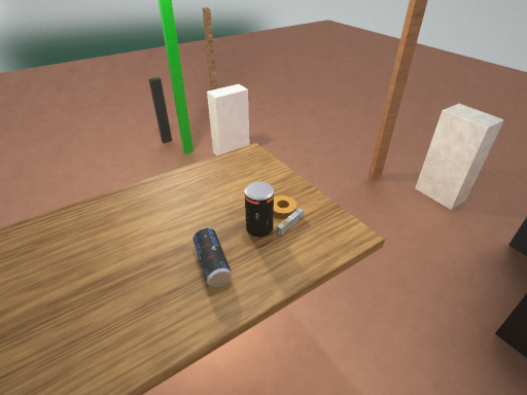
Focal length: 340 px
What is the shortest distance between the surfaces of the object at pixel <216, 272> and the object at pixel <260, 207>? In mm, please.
~76 mm
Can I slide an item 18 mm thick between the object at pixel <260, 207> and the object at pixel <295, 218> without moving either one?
nope
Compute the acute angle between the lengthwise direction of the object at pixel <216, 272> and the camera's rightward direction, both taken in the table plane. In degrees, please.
~68 deg
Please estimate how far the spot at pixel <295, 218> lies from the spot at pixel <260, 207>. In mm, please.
~129 mm
